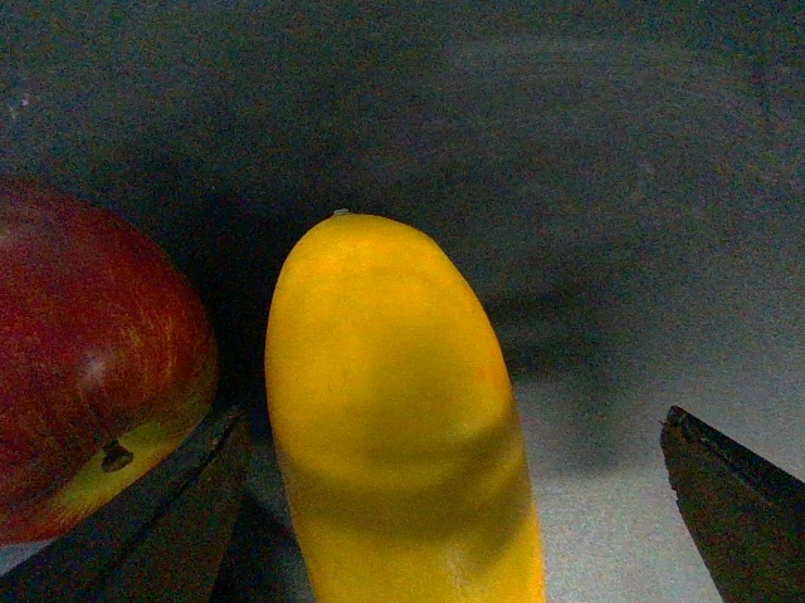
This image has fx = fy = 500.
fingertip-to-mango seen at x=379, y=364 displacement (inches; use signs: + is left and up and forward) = 0.5, 0.5, 0.1
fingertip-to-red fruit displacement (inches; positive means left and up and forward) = 2.6, 0.5, 0.0
